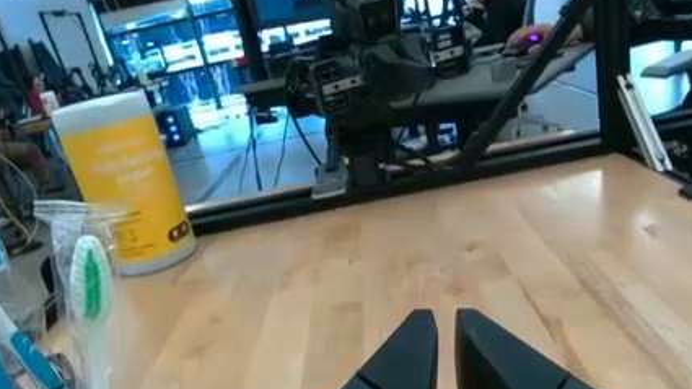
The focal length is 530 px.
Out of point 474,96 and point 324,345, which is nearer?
point 324,345

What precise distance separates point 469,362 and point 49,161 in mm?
5065

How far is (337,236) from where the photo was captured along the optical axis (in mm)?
653

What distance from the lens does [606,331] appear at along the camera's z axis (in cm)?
35.7

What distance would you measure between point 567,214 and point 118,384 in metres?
0.471

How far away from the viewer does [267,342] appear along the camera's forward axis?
1.490 ft

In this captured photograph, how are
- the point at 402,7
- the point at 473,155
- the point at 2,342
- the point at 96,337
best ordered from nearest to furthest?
1. the point at 96,337
2. the point at 2,342
3. the point at 402,7
4. the point at 473,155

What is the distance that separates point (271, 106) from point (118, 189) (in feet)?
2.392

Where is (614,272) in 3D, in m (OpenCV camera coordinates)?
(0.229, 0.066, 0.427)

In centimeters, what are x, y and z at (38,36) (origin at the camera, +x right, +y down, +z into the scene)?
(-269.6, -137.9, 498.4)

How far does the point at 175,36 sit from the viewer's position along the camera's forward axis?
523.3 centimetres

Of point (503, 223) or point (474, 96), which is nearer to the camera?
point (503, 223)

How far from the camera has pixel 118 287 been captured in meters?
0.661

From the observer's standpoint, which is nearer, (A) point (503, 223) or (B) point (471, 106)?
(A) point (503, 223)

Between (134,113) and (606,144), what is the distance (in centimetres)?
62.0

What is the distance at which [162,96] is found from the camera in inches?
207.94

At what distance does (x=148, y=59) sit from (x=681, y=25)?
518.2 cm

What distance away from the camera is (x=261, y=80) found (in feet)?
4.305

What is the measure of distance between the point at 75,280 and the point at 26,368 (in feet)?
0.384

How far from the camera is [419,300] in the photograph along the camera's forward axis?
46.3cm

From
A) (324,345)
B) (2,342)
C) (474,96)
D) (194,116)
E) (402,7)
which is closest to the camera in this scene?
(2,342)

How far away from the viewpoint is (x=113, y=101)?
633mm

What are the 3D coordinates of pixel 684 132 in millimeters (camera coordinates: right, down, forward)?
(481, -89, 714)
